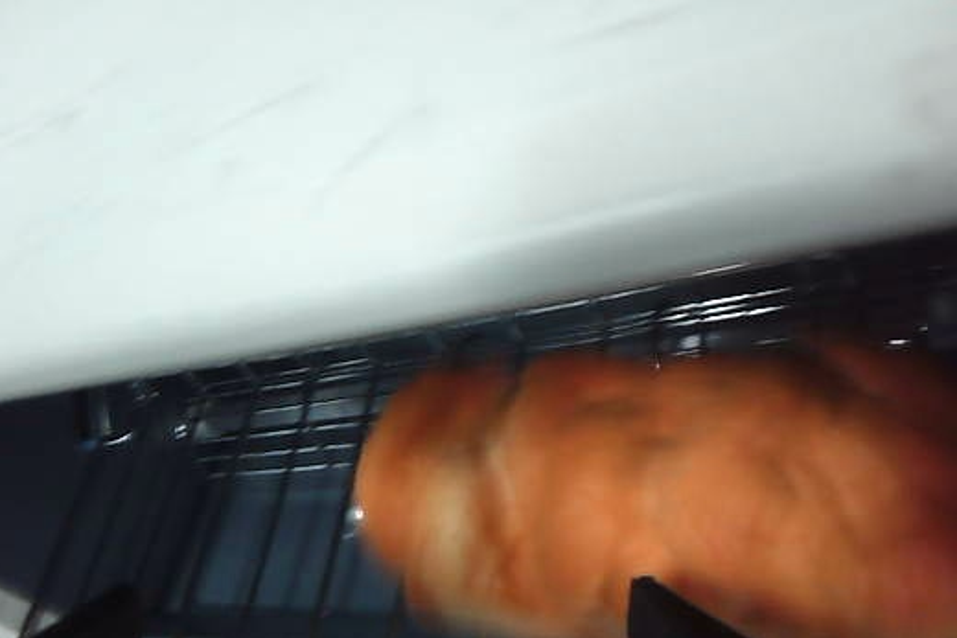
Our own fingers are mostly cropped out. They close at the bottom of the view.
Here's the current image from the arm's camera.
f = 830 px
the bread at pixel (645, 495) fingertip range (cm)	4.4
